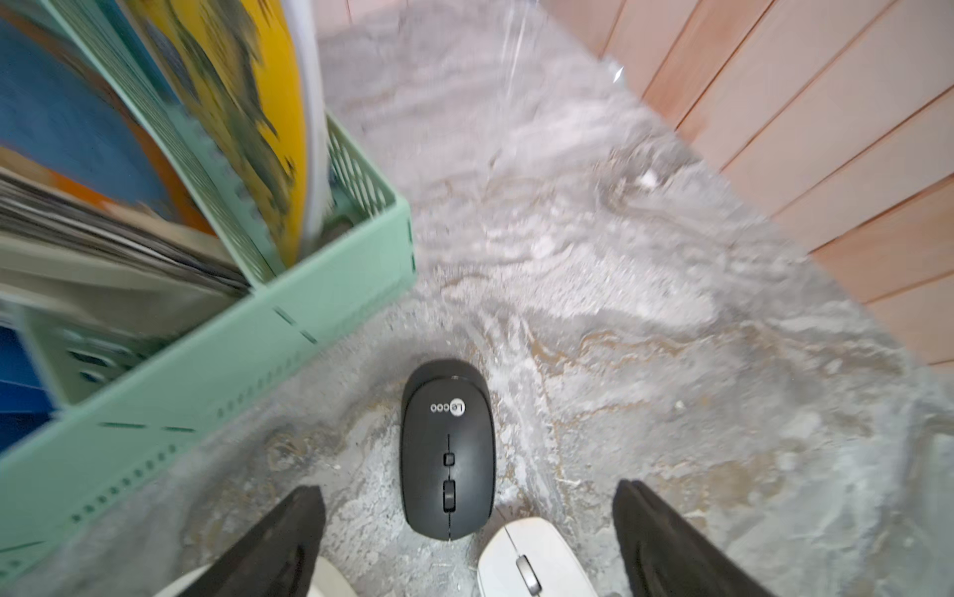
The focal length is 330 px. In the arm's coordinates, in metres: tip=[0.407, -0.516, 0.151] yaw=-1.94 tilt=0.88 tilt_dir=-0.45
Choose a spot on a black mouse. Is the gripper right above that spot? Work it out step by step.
Black mouse: at (448, 449)
Where the gripper would land: (451, 476)
Gap right in the image ≈ -0.002 m
Gap up in the image ≈ 0.013 m
Image right, in the arm's axes = (cos(yaw), sin(yaw)) = (cos(-1.94), sin(-1.94)) = (-0.361, -0.933)
Image up, in the arm's axes = (-sin(yaw), cos(yaw)) = (0.933, -0.361)
Move = gap right × image right + gap up × image up = -0.002 × (-0.361, -0.933) + 0.013 × (0.933, -0.361) = (0.013, -0.003) m
New position = tip + move = (0.407, -0.516) + (0.013, -0.003) = (0.420, -0.519) m
Distance to move = √(0.013² + (-0.003)²) = 0.013 m
Lined up (within 0.02 m)? 0.013 < 0.02, so yes
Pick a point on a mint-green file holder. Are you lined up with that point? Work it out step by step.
Mint-green file holder: at (217, 372)
Where the gripper would land: (451, 476)
Gap right in the image ≈ -0.116 m
Gap up in the image ≈ 0.045 m
Image right, in the arm's axes = (cos(yaw), sin(yaw)) = (cos(-1.94), sin(-1.94)) = (-0.361, -0.933)
Image up, in the arm's axes = (-sin(yaw), cos(yaw)) = (0.933, -0.361)
Move = gap right × image right + gap up × image up = -0.116 × (-0.361, -0.933) + 0.045 × (0.933, -0.361) = (0.084, 0.092) m
New position = tip + move = (0.407, -0.516) + (0.084, 0.092) = (0.491, -0.424) m
Distance to move = √(0.084² + 0.092²) = 0.125 m
Lined up (within 0.02 m)? 0.125 ≥ 0.02, so no
